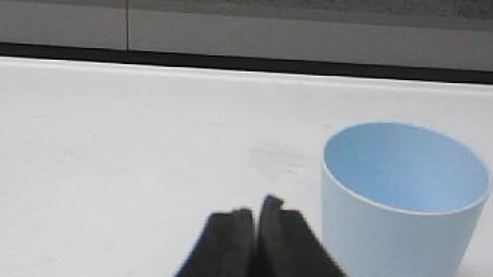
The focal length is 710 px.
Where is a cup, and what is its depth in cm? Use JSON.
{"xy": [406, 190], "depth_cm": 36.7}
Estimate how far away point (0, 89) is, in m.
0.53
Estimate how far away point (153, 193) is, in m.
0.43
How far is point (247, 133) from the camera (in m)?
0.50
